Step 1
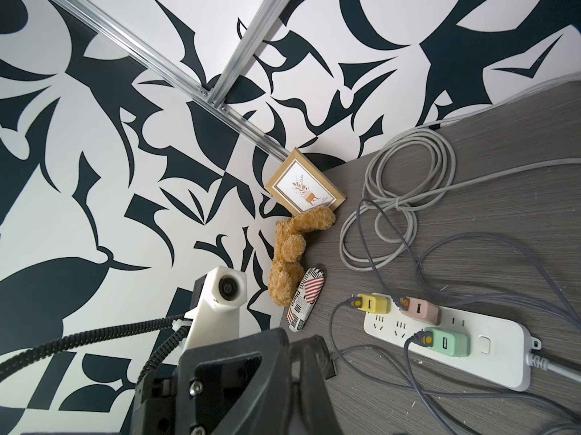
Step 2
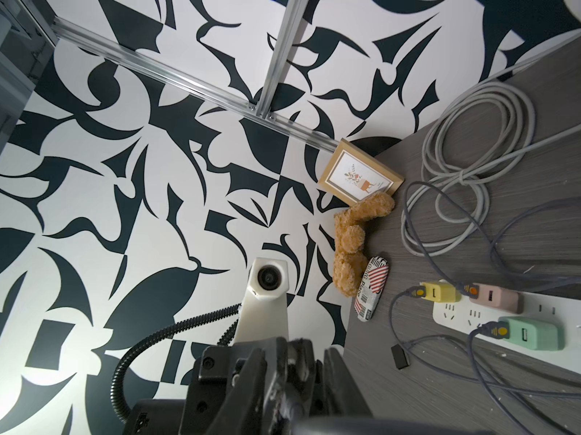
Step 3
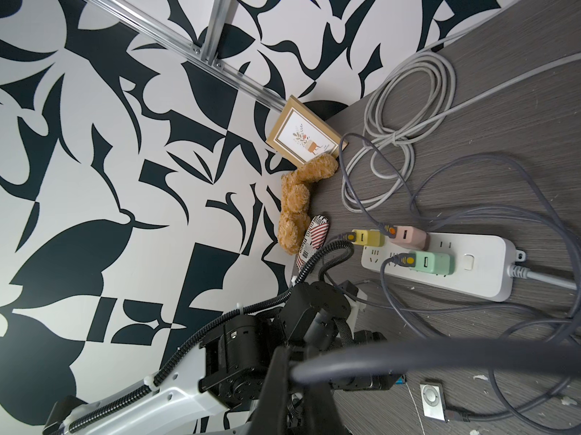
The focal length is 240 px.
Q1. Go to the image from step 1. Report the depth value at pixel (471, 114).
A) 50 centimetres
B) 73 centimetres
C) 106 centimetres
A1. A

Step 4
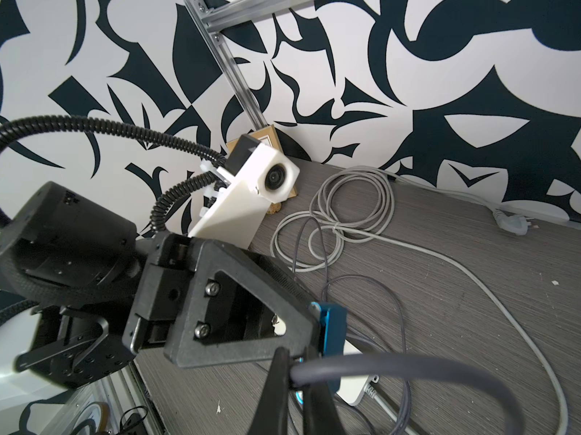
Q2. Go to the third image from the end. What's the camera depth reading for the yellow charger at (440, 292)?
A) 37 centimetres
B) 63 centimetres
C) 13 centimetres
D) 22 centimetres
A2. A

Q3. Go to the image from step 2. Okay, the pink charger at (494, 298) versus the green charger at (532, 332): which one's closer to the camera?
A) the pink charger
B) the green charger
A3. B

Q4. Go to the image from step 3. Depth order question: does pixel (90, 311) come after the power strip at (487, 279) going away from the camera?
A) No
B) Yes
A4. B

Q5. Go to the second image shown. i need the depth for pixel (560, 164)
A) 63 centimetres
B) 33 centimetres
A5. B

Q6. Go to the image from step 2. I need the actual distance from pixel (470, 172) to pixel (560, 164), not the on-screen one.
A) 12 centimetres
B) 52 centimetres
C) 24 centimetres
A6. A

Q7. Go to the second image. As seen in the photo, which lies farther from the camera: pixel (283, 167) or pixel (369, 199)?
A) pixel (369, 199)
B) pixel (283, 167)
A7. B

